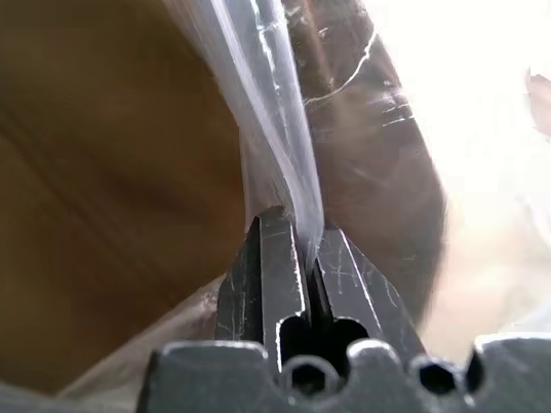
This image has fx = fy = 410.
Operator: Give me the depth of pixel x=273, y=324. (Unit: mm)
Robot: Somewhere near 62 millimetres.
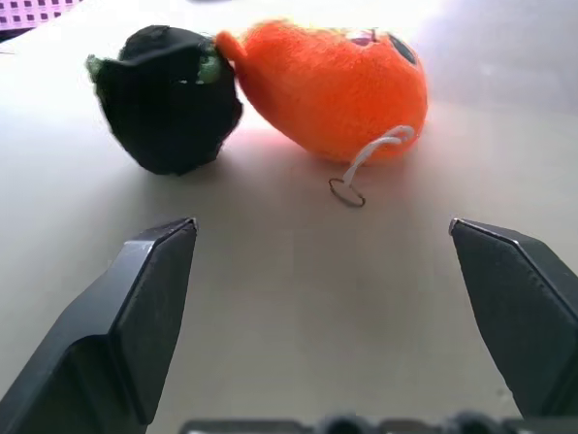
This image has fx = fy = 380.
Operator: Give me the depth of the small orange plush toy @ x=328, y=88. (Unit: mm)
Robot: Somewhere near 156 millimetres.
